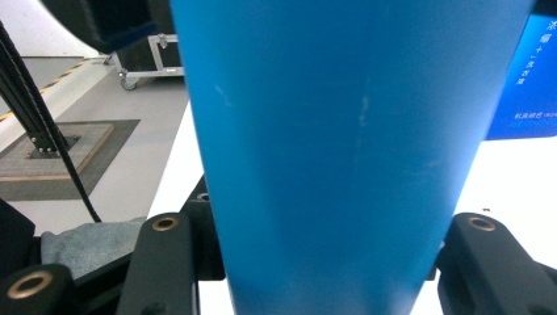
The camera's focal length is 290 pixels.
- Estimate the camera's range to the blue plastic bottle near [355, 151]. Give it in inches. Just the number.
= 1.8
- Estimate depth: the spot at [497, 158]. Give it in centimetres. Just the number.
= 25.7
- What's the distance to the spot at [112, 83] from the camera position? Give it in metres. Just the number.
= 2.019
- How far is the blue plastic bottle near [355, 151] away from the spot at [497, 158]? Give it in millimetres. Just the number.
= 283
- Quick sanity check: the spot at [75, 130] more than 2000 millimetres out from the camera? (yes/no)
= No.
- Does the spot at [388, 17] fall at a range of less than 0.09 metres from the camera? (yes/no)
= Yes.
